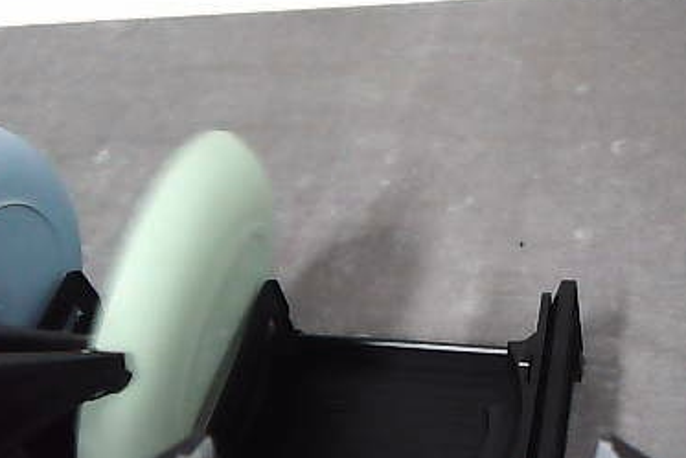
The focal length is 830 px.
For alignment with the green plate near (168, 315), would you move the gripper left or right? left
